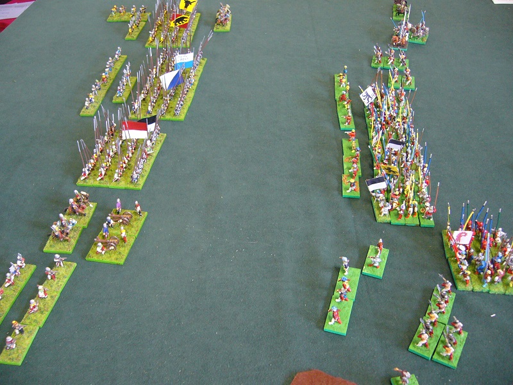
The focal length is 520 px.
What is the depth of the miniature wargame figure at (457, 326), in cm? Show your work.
Edge pixels: (453, 316), (462, 334)
True size ≈ 1.8 cm
Apparent size = √((462 − 453)² + (334 − 316)²) = 20 px
Distance from the camera = focal length × true size / apparent size = 520 × 1.8 / 20 = 46.8 cm
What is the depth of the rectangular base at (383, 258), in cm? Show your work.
Edge pixels: (376, 246), (368, 276)
True size ≈ 3.2 cm
Apparent size = √((376 − 368)² + (276 − 246)²) = 31 px
Distance from the camera = focal length × true size / apparent size = 520 × 3.2 / 31 = 53.7 cm
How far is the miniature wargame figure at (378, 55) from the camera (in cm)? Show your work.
Edge pixels: (376, 44), (380, 63)
True size ≈ 3.4 cm
Apparent size = √((380 − 376)² + (63 − 44)²) = 19 px
Distance from the camera = focal length × true size / apparent size = 520 × 3.4 / 19 = 93.1 cm
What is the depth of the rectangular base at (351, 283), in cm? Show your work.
Edge pixels: (356, 267), (349, 299)
True size ≈ 3.2 cm
Apparent size = √((356 − 349)² + (299 − 267)²) = 33 px
Distance from the camera = focal length × true size / apparent size = 520 × 3.2 / 33 = 50.4 cm
